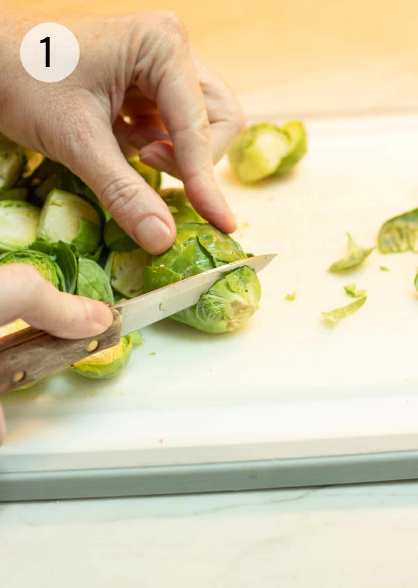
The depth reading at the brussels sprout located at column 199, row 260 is 35.3 cm.
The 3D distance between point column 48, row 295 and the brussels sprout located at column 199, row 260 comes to 8.7 cm.
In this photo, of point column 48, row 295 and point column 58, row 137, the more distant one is point column 58, row 137.
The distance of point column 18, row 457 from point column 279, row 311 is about 12.7 cm.
